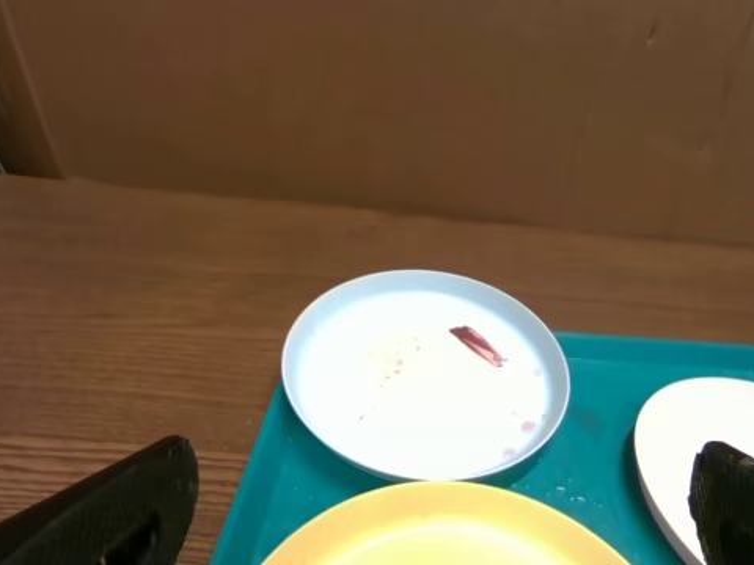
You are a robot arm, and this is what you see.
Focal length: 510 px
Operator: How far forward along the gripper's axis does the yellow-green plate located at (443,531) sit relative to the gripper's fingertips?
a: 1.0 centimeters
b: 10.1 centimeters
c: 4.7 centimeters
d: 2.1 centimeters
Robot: b
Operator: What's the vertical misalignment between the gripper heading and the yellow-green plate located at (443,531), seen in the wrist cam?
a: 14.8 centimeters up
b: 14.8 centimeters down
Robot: b
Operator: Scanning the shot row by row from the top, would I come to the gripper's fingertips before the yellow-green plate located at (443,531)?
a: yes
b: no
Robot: a
